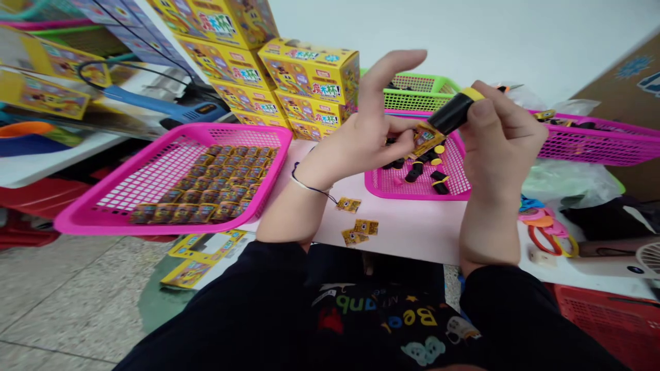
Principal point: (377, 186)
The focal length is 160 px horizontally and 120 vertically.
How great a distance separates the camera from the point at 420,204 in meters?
0.425

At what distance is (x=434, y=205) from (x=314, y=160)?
1.153 feet

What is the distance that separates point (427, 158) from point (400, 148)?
1.159 feet

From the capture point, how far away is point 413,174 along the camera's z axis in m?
0.419

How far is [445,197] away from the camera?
32.2 centimetres

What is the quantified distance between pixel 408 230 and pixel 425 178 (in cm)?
19.8

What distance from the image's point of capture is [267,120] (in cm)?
47.0

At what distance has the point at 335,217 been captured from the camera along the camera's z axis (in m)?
0.372

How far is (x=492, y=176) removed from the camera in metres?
0.169

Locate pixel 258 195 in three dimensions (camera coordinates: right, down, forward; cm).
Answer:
(-21.7, 2.3, 29.9)

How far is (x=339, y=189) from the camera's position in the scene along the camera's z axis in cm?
43.4

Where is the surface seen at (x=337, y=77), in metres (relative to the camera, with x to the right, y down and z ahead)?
(-0.077, -0.270, 0.309)

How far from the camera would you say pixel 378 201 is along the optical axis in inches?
16.31

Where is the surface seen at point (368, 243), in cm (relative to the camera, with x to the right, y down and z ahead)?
(-1.9, 16.0, 34.3)

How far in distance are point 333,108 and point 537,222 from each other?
61.5 cm

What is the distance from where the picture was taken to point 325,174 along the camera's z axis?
0.531 feet
